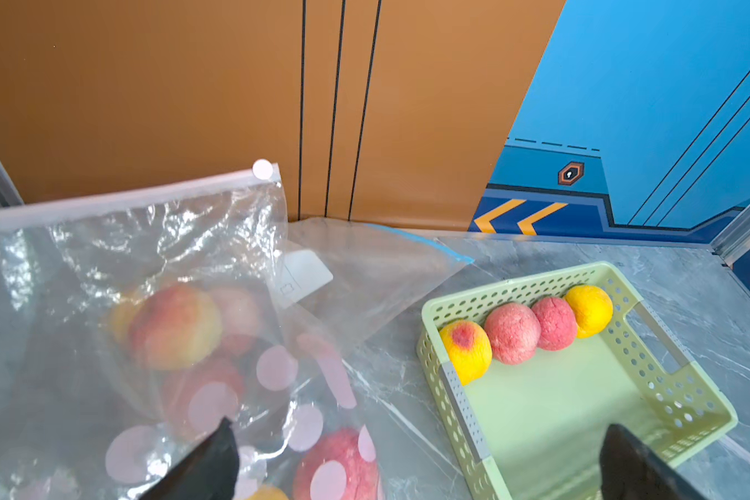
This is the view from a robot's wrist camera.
Q: How far is the fingertip position from the green basket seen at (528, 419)?
A: Close to 36.7 cm.
